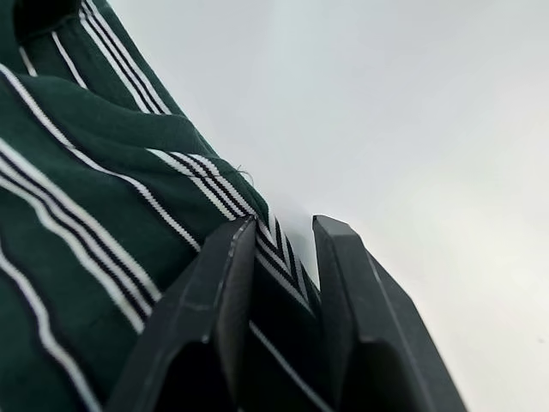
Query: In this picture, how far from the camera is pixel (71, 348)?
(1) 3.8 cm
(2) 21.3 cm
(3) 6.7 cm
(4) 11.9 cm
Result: 3
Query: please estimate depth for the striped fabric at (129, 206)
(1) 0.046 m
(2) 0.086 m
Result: 2
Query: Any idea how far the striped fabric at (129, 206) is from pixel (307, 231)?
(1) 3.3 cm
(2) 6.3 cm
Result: 2
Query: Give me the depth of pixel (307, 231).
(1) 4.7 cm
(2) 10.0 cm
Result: 2
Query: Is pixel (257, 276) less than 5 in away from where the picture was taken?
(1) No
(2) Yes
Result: 2
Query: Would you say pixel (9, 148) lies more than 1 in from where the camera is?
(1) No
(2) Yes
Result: 2
